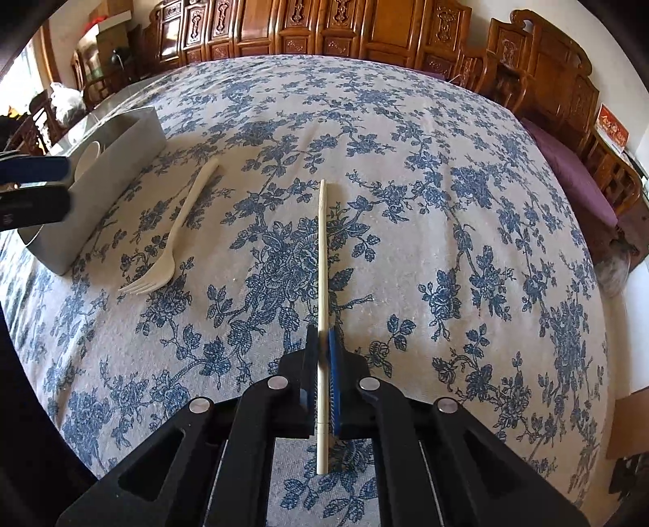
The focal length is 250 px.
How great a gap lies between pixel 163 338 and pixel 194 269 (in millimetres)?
50

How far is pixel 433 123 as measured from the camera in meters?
0.268

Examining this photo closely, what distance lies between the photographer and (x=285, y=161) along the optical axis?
20.4 centimetres

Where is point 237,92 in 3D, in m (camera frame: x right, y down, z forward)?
(-0.140, -0.295, 0.310)

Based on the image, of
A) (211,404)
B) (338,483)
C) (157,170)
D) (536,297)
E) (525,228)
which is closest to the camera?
(211,404)

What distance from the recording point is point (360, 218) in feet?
0.568

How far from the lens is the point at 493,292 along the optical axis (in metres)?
0.147

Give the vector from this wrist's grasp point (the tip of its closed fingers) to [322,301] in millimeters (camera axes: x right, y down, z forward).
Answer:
(-1, -21, 8)

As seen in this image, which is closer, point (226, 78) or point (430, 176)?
point (430, 176)

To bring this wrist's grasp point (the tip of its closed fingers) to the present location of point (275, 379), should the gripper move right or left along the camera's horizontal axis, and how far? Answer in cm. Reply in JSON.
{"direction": "left", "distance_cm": 1.8}

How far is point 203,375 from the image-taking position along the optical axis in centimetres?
11.7

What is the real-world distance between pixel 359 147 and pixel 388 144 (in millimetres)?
35

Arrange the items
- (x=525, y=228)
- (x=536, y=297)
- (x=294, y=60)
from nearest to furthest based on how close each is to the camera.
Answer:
(x=536, y=297) < (x=525, y=228) < (x=294, y=60)

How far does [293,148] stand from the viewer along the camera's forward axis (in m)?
0.215

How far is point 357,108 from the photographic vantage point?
271 mm

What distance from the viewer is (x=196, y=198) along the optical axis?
177mm

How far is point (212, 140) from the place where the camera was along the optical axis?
0.228 meters

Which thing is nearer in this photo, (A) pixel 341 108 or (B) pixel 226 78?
(A) pixel 341 108

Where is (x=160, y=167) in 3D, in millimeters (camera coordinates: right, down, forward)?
(-175, -114, 209)

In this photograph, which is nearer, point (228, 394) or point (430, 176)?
point (228, 394)

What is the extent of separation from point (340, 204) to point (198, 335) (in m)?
0.132

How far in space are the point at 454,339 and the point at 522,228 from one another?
148 millimetres

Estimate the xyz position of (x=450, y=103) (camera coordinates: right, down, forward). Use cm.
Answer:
(23.1, -30.7, 33.0)

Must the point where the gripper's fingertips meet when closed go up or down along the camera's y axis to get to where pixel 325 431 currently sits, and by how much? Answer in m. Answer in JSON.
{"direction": "down", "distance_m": 0.038}

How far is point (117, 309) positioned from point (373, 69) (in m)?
0.605

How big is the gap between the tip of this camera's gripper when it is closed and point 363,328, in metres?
0.022

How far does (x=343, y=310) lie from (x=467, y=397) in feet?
0.299
